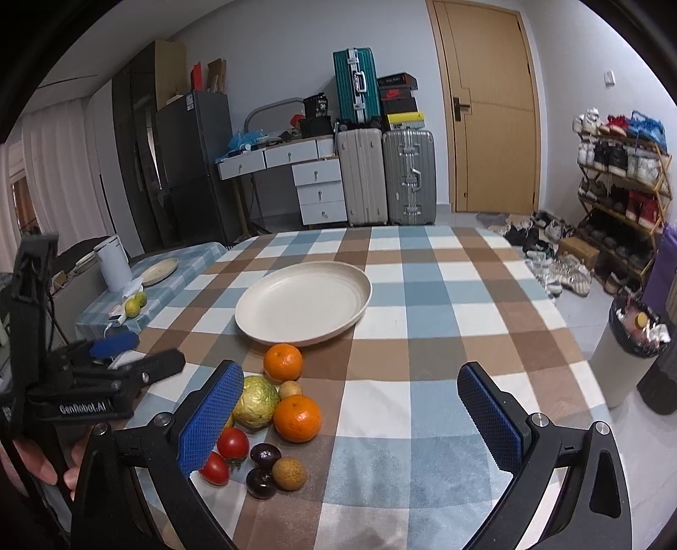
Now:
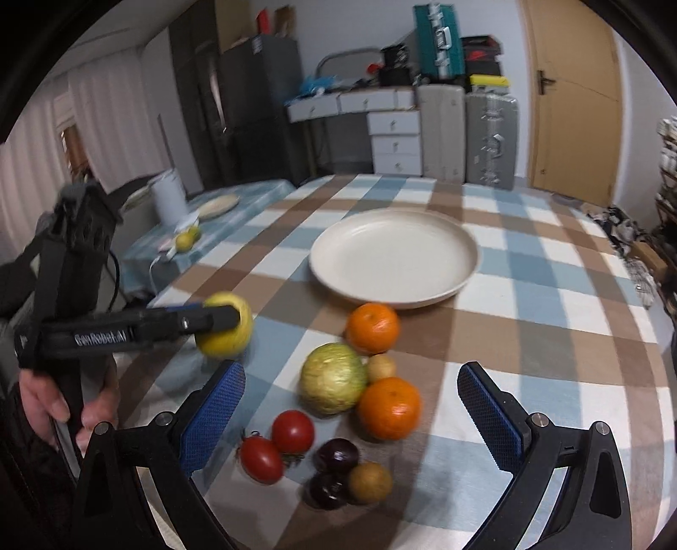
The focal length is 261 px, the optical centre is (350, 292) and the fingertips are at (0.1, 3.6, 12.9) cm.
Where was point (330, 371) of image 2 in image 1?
[248, 393]
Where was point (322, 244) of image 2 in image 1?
[245, 302]
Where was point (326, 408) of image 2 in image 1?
[250, 421]
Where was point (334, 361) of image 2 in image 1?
[250, 387]
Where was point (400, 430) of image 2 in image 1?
[304, 431]
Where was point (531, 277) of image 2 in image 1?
[425, 300]
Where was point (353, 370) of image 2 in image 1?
[264, 391]
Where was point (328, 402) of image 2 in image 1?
[250, 416]
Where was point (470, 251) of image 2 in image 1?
[364, 291]
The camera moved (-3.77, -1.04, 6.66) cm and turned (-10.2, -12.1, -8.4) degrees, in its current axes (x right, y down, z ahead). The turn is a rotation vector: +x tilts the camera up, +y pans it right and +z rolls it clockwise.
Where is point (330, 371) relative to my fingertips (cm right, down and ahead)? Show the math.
Match in image 1: (248, 393)
Lens distortion: too large to triangulate
Estimated depth: about 15.4 cm
Right of the camera = (x - centre x) * depth / focal length = (330 - 350) * 15.4 / 261 = -1.2 cm
Down from the camera = (y - centre y) * depth / focal length = (371 - 292) * 15.4 / 261 = 4.7 cm
From the fingertips = (right, down, depth) - fingertips = (-1.2, 4.7, 15.4) - (0.1, 3.6, 12.9) = (-1.3, 1.1, 2.5) cm
Is that point where the fingertips would close? no
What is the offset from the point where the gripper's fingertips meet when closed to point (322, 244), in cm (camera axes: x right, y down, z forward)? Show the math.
Match in image 1: (245, 302)
Lens distortion: too large to triangulate
Estimated depth: about 31.9 cm
Right of the camera: about -3.5 cm
Down from the camera: about -6.0 cm
From the fingertips = (right, down, depth) - fingertips = (-3.5, -6.0, 31.9) - (0.1, 3.6, 12.9) = (-3.6, -9.6, 19.0) cm
Is that point where the fingertips would close? no
